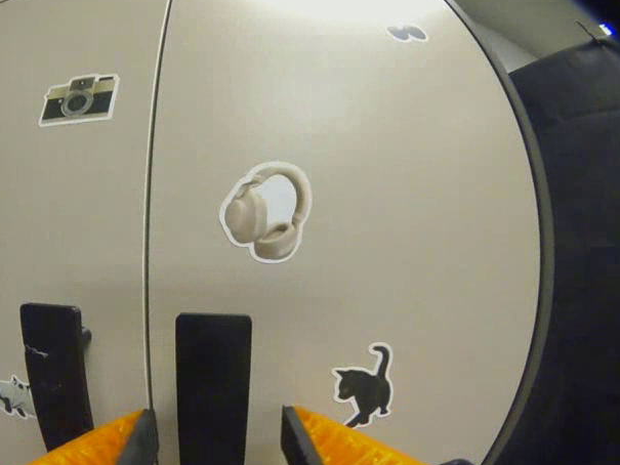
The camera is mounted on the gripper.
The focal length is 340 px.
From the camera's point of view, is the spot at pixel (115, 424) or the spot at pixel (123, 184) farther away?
spot at pixel (123, 184)
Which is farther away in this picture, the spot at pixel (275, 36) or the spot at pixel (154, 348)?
spot at pixel (275, 36)
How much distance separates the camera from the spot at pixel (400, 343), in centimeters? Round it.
17
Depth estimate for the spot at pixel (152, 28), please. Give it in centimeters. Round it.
16
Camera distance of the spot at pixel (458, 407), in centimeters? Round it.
18
